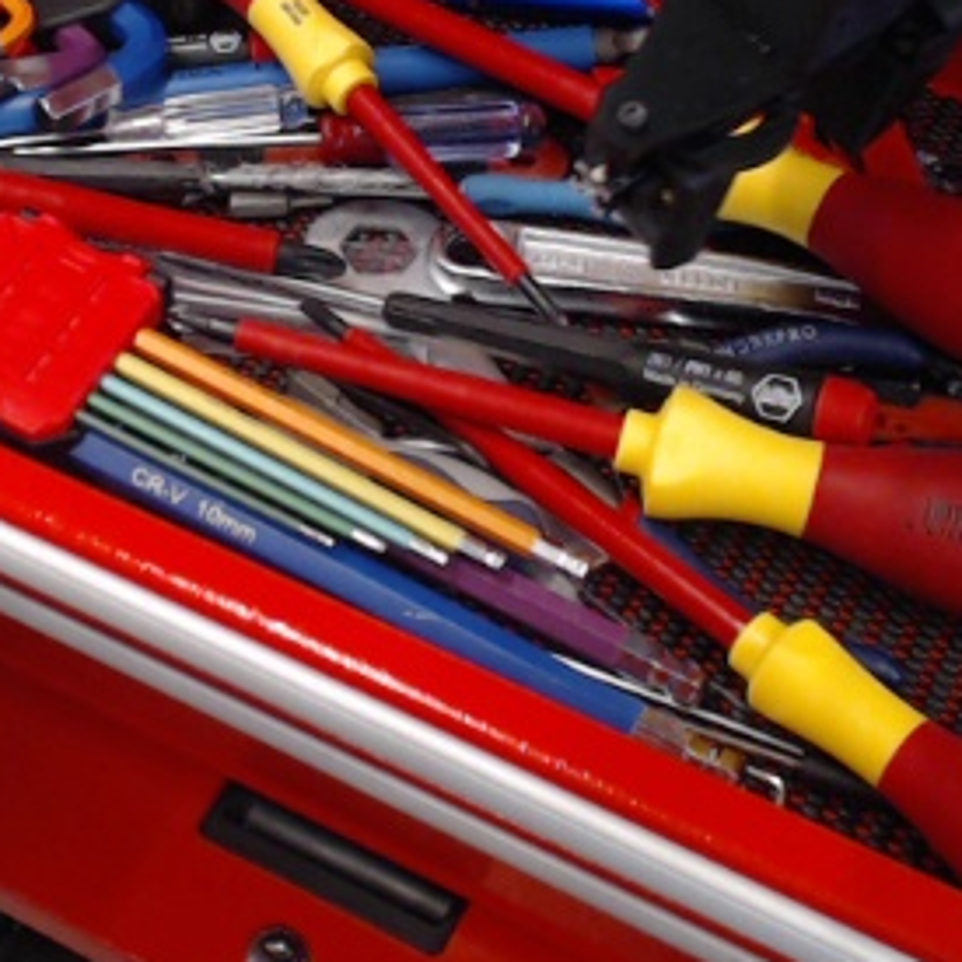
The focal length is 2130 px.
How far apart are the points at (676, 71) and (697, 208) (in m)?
0.029
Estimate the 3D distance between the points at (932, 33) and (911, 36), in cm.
0.5
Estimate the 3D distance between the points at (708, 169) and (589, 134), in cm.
2.8
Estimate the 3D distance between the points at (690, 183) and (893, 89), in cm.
6.8
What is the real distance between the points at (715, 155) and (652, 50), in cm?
2.6
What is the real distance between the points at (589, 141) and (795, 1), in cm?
5.6
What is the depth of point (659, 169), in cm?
39.9
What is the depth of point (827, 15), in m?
0.374
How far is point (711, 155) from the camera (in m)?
0.405
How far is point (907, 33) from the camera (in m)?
0.427
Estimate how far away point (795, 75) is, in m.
0.393
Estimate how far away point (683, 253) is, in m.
0.432
